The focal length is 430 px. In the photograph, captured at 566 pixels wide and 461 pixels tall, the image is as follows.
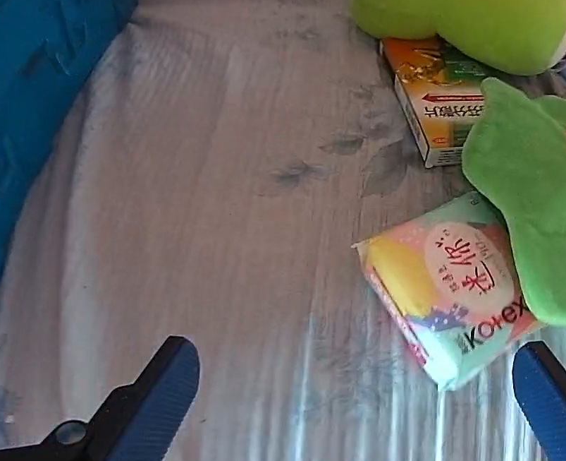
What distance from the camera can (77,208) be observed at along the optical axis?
0.281m

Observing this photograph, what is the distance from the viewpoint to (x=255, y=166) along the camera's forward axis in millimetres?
292

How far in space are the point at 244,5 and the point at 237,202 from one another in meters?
0.258

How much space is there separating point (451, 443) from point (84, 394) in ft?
0.647

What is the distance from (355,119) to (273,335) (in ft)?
0.565

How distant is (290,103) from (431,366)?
0.221 m

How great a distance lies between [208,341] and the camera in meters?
0.229

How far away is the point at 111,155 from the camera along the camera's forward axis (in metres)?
0.306

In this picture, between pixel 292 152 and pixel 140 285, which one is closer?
pixel 140 285

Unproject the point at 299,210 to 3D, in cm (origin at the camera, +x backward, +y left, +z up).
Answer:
(-27.0, -1.0, 1.2)

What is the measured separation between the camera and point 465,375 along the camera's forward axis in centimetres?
17.5

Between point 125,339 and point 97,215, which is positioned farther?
point 97,215

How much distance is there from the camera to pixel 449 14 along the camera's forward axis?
28.9 centimetres

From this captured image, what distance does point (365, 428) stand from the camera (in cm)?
19.8

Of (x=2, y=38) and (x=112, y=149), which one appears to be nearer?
(x=2, y=38)

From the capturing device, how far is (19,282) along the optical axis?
0.825 ft

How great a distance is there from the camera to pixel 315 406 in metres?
0.206

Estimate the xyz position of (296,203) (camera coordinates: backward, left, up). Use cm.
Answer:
(-27.3, -0.8, 1.7)

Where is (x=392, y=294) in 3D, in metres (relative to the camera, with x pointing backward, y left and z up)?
(-0.201, -0.052, -0.031)

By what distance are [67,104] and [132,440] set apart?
1.067ft

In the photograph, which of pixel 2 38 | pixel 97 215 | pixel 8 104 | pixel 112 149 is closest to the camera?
pixel 2 38

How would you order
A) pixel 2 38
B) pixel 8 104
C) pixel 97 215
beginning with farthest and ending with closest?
pixel 97 215, pixel 8 104, pixel 2 38

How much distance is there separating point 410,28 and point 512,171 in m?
0.189
